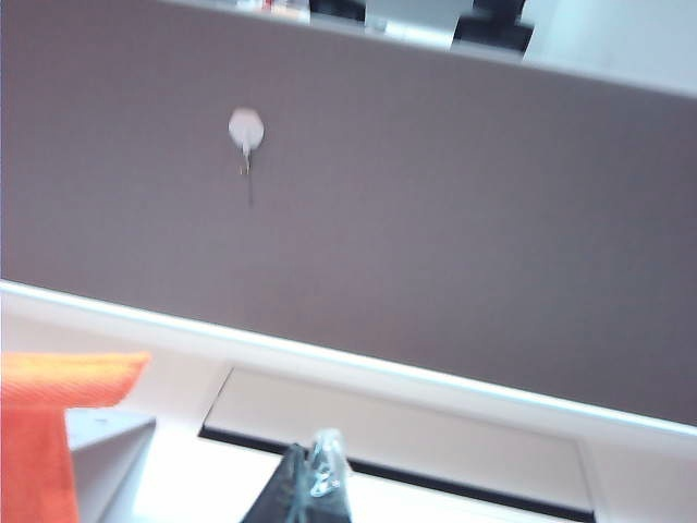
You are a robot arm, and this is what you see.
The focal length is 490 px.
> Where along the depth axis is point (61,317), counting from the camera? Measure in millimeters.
Looks like 561 millimeters.
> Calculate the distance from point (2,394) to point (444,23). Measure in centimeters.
My estimate is 170.3 centimeters.
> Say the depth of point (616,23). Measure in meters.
Roughly 1.509 meters.
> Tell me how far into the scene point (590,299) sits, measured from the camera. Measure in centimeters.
It's 46.5 centimeters away.
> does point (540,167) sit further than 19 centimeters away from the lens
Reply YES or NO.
YES.
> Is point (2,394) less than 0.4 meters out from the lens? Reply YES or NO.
YES.
